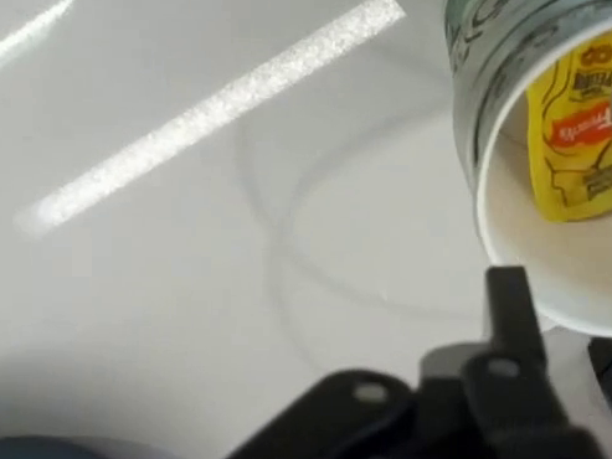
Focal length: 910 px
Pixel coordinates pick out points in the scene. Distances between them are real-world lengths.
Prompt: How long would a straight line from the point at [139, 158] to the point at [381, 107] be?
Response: 10.4 centimeters

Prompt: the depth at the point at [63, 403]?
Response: 46.0 centimeters

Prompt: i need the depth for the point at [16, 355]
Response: 44.6 centimeters

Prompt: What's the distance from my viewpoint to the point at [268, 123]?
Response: 39.0 centimeters

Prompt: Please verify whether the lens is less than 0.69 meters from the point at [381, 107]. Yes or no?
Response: yes

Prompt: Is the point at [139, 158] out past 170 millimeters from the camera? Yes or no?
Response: yes

